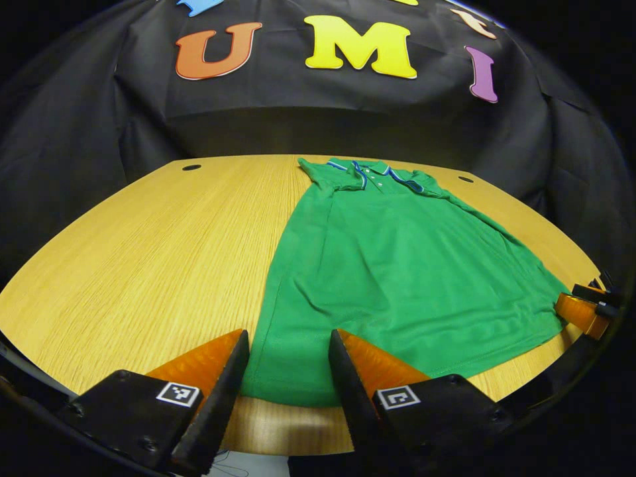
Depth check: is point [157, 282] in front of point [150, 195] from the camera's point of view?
yes
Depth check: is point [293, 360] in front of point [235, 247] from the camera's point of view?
yes
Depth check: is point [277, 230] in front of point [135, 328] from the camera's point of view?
no
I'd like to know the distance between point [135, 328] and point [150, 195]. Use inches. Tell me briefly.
Close to 12.7 inches.
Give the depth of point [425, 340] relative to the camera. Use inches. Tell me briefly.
Approximately 5.2 inches.
